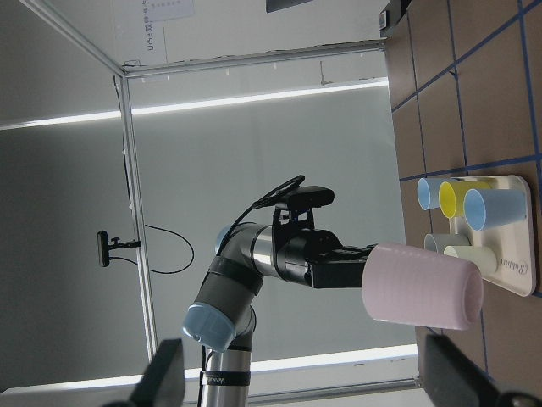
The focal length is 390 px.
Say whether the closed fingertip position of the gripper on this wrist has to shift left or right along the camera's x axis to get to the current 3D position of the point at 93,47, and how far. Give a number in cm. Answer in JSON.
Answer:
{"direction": "left", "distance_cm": 51.8}

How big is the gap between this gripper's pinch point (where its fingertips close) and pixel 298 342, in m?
2.241

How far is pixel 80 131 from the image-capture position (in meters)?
2.334

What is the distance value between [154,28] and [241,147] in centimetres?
89.7

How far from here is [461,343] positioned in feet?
3.320

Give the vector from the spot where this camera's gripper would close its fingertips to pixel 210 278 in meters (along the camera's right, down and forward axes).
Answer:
(-0.104, 0.050, 0.396)

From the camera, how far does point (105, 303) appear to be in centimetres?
238.9

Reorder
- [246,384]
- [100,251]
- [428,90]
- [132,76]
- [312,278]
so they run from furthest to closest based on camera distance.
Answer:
[132,76], [100,251], [428,90], [246,384], [312,278]

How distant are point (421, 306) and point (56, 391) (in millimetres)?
2778

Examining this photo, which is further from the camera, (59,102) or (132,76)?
(59,102)

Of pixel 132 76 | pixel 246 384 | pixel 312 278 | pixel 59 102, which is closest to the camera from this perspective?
pixel 312 278

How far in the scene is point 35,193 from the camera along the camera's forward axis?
2.370m

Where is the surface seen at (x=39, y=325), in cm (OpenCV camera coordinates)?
(-147.0, 77.1, 242.1)

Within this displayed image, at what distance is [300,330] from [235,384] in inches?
67.96

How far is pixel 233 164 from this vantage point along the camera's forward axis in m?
2.360

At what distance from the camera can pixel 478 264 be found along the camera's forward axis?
0.806 m

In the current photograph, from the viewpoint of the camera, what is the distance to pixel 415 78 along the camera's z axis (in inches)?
44.25

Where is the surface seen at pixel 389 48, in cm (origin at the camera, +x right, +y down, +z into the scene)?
(38.0, -51.2, 131.6)

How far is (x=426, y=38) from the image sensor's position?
101.5 centimetres

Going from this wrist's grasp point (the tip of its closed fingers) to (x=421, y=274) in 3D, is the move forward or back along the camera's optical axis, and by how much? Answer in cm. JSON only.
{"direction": "forward", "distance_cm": 20.3}

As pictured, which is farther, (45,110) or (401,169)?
(45,110)

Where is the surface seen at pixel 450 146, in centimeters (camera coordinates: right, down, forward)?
(42.5, -13.4, 95.7)

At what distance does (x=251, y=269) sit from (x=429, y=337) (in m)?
0.429

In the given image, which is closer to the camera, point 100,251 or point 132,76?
point 100,251

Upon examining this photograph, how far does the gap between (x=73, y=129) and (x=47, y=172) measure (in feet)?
1.006

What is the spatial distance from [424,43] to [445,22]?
12.5 cm

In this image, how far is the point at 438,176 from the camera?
104.7 centimetres
